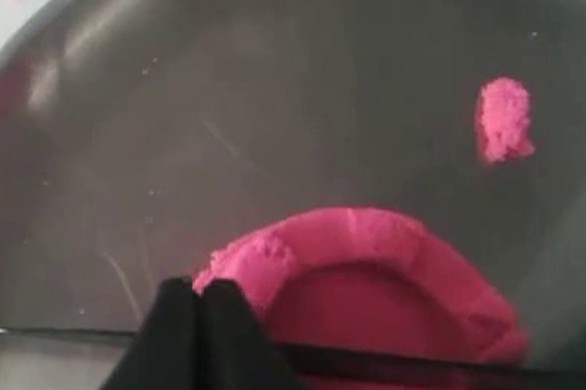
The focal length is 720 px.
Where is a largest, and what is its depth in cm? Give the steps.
Pixel: (504, 119)
Edges: (499, 78), (506, 160)
Size in the image = √((506 - 499)² + (160 - 78)²) = 82 px
Real size ≈ 2.2 cm
Distance from the camera = focal length · real size / size in the image = 720 · 2.2 / 82 = 19.3 cm
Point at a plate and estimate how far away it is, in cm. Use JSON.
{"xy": [165, 85], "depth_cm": 18.7}
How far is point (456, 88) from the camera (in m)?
0.19
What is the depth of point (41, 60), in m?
0.18
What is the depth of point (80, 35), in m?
0.18
